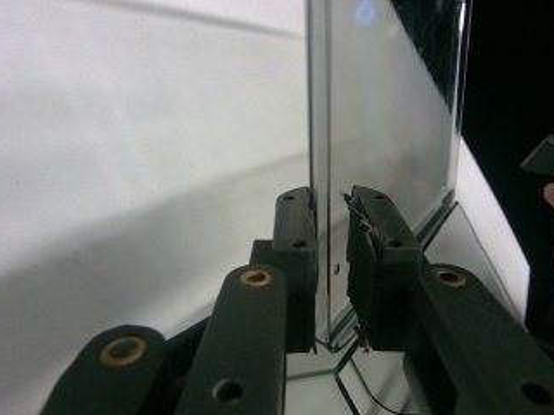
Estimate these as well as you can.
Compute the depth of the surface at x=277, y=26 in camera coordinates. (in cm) 25.7
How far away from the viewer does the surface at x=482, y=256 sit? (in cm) 37.3
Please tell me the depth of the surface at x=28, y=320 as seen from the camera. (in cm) 9.8
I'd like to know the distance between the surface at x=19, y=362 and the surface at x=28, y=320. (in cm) 1.0
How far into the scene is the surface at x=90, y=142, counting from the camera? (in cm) 12.9
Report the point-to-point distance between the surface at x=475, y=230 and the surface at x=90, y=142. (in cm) 37.9
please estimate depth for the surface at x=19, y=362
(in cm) 9.3
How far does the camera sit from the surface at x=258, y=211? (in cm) 17.2
